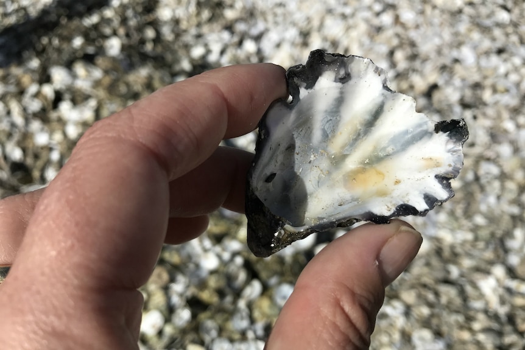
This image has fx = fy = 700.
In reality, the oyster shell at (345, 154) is 46 mm wide.
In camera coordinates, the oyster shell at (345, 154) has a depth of 193 mm.
